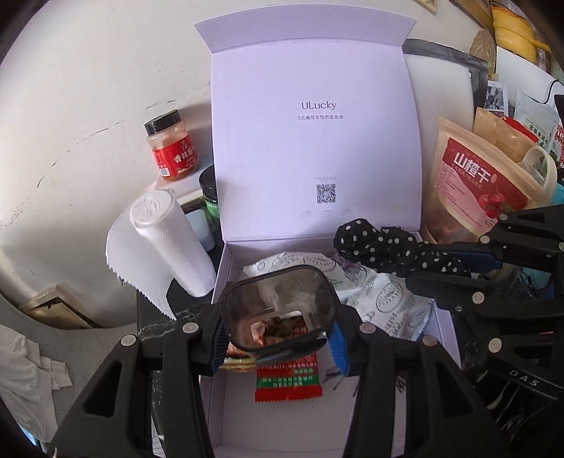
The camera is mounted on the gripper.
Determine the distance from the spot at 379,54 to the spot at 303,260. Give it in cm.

About 24 centimeters

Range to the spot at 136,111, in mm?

About 271 millimeters

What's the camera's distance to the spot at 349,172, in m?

About 0.21 meters

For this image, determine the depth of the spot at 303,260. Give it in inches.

About 7 inches

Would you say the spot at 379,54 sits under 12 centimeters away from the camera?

No

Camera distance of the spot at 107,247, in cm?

About 15 centimeters

